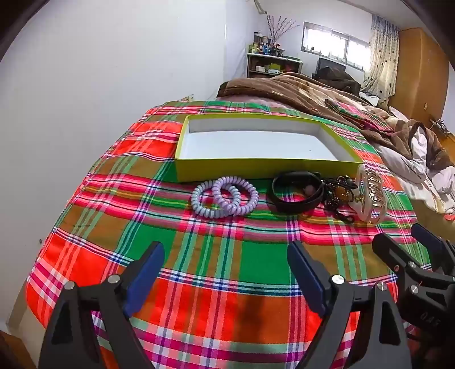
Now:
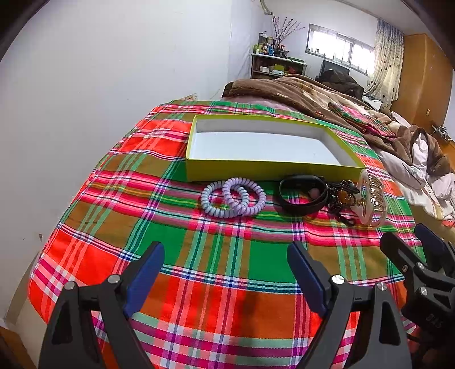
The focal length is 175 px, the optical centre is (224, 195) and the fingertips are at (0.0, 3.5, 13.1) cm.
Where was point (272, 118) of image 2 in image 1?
[266, 116]
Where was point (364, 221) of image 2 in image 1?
[363, 218]
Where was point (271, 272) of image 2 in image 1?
[263, 273]
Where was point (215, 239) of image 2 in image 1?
[205, 240]
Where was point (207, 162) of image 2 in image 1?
[197, 161]
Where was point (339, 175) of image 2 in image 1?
[336, 171]
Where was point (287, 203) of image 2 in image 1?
[281, 201]
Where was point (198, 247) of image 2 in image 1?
[188, 249]
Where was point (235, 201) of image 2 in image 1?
[225, 201]
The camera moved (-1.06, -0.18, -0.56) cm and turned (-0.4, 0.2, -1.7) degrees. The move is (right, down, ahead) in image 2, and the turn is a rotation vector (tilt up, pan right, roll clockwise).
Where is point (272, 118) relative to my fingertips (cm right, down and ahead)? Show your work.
Same point in image 1: (266, 116)
Lens distortion: too large to triangulate
Depth ≈ 30.4 cm
Right of the camera ≈ 9.1 cm
Down from the camera ≈ -14.7 cm
Offset = (right, down, depth) - fingertips = (9.1, -14.7, 30.4) - (0.0, 3.5, 13.1) = (9.1, -18.2, 17.3) cm
If I closed now, would that point be between the fingertips? no
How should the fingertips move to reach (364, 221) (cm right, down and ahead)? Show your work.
Same point in image 1: (363, 218)
Lens distortion: too large to triangulate
Depth ≈ 16.4 cm
Right of the camera ≈ 17.3 cm
Down from the camera ≈ 3.3 cm
Offset = (right, down, depth) - fingertips = (17.3, 3.3, 16.4) - (0.0, 3.5, 13.1) = (17.3, -0.2, 3.3) cm
If I closed now, would that point be between the fingertips? no
